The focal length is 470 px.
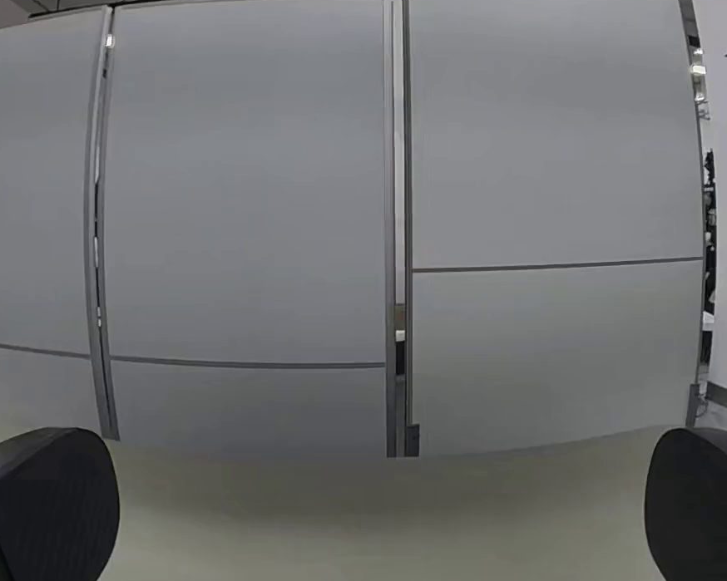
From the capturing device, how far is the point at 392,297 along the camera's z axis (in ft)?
4.884

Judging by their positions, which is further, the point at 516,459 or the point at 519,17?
the point at 519,17

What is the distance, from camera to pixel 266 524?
2.804 feet

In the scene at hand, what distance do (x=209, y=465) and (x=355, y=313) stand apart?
64.9 centimetres

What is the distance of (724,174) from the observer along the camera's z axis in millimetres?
1939

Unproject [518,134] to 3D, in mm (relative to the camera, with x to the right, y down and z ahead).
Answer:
(512, -504, 1435)

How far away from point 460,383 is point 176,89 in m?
1.338

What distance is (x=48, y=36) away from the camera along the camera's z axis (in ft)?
4.255

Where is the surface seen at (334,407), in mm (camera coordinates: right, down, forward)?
(-94, 384, 1522)

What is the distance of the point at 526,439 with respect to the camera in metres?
1.565

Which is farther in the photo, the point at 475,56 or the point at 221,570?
the point at 475,56

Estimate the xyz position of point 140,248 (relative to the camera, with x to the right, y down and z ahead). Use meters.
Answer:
(-0.726, -0.116, 1.429)

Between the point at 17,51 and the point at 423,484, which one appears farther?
the point at 17,51

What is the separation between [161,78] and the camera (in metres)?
1.361

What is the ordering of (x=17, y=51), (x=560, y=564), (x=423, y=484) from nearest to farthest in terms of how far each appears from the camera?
(x=560, y=564)
(x=423, y=484)
(x=17, y=51)

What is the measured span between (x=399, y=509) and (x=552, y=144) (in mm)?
1211

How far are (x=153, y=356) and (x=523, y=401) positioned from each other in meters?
1.244

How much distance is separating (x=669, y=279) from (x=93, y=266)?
203.8cm

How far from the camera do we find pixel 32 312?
4.691ft

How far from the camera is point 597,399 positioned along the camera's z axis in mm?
1565

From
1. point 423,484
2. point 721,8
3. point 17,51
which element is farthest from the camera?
point 721,8

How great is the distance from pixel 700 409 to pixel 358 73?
242.9cm

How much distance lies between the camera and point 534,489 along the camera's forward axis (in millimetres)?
942
